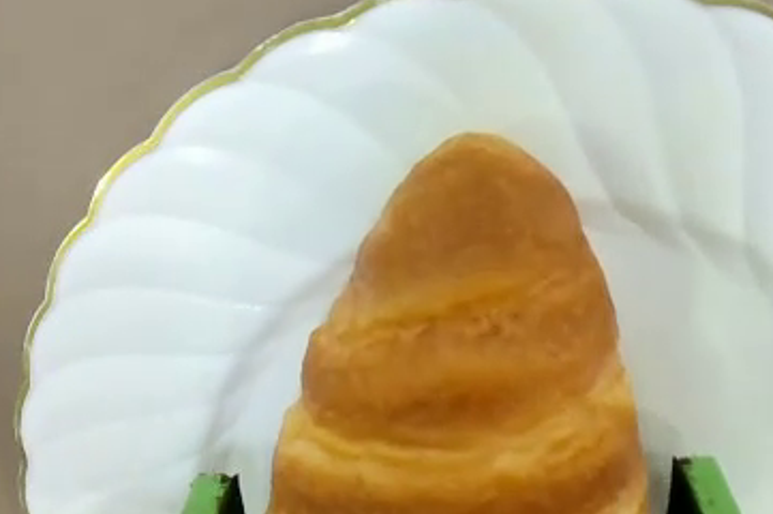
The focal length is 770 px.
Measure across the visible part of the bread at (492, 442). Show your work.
True span: about 5.6 cm
Endpoints: (277, 442), (641, 442)
Span in pixels = 641 - 277 = 364 px
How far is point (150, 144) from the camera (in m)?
0.129
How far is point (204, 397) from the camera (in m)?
0.147
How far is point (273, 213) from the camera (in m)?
0.134
